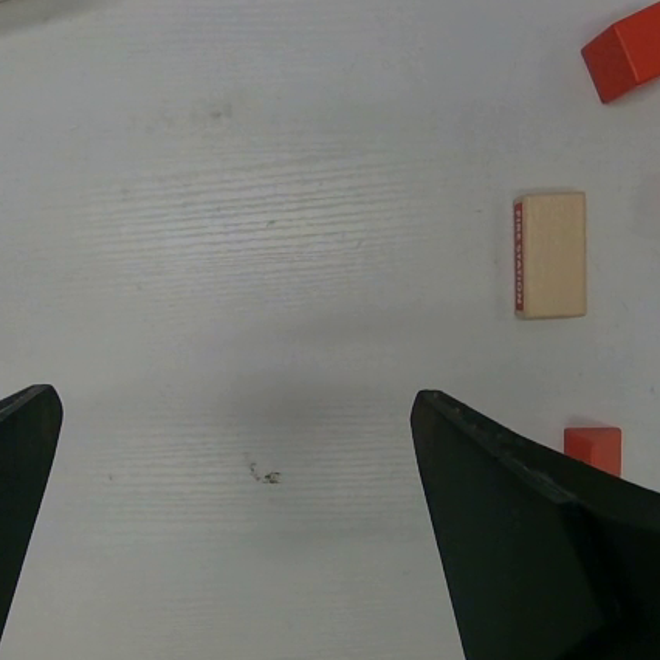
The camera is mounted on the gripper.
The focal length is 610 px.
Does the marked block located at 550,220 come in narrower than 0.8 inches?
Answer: no
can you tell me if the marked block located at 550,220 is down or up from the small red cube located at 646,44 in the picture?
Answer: down
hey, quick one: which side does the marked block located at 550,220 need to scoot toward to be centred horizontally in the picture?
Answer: left
